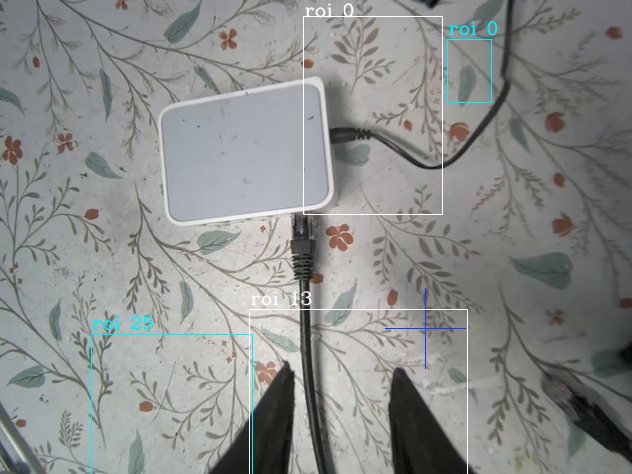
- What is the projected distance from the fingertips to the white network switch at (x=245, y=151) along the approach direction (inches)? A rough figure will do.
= 4
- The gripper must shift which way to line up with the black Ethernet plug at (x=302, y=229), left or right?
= left
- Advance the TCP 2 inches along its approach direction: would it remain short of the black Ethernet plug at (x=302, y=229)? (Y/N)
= Y
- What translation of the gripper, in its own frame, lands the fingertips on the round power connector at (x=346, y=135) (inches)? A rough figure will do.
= right by 0, up by 3, forward by 4
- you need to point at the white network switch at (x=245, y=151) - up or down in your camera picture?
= up
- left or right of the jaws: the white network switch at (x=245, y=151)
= left
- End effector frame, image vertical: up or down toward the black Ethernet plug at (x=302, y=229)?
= up
